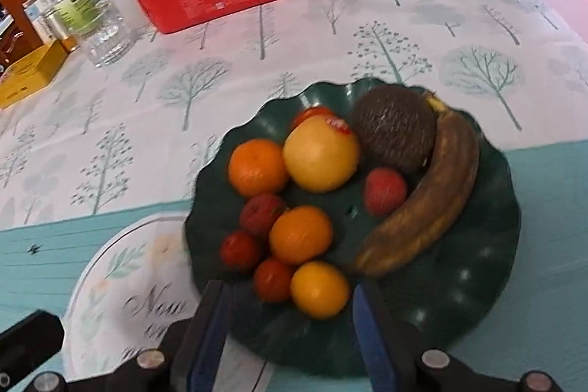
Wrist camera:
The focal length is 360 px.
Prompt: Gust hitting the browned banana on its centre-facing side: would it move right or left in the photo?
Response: Right

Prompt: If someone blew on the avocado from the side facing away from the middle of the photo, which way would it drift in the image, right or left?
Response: Left

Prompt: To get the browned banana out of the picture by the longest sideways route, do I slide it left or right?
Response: Left

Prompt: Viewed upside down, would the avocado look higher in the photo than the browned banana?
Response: No

